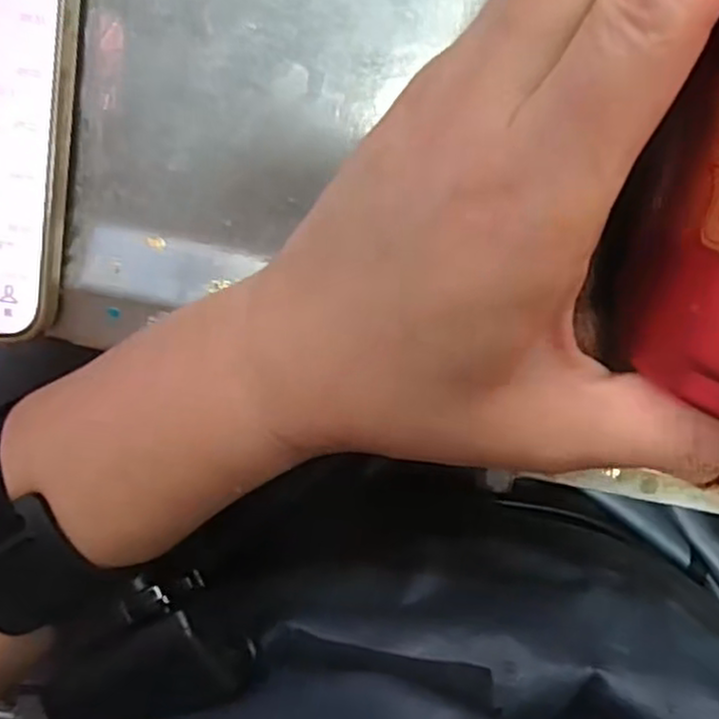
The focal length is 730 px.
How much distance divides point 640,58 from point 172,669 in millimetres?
194

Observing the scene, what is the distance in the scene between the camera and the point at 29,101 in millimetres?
210

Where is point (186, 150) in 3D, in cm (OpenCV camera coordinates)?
(-5.3, -6.5, 22.6)

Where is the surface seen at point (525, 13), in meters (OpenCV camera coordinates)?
(0.031, -0.065, 0.136)

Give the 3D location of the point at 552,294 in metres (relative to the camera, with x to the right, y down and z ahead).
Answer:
(0.038, -0.013, 0.143)

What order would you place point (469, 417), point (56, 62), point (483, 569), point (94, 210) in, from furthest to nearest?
point (483, 569) → point (94, 210) → point (56, 62) → point (469, 417)

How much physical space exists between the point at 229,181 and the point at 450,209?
0.107m

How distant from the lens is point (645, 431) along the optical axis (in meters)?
0.158

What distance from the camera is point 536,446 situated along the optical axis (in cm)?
16.2

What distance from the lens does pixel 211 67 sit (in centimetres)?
22.0

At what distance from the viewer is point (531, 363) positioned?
16.0 centimetres

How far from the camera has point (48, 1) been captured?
20.4 cm

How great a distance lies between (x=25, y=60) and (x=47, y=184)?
0.115 feet

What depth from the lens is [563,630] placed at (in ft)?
0.780

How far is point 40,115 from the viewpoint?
0.695ft

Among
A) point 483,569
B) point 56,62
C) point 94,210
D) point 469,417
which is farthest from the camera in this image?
point 483,569

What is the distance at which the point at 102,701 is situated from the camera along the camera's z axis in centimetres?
22.3

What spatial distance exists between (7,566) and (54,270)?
0.282 feet

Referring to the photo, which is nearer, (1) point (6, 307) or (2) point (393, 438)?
(2) point (393, 438)

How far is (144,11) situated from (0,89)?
48 millimetres

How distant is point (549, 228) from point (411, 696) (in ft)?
0.459

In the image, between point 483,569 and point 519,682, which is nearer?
point 519,682

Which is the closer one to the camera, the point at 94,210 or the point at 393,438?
the point at 393,438
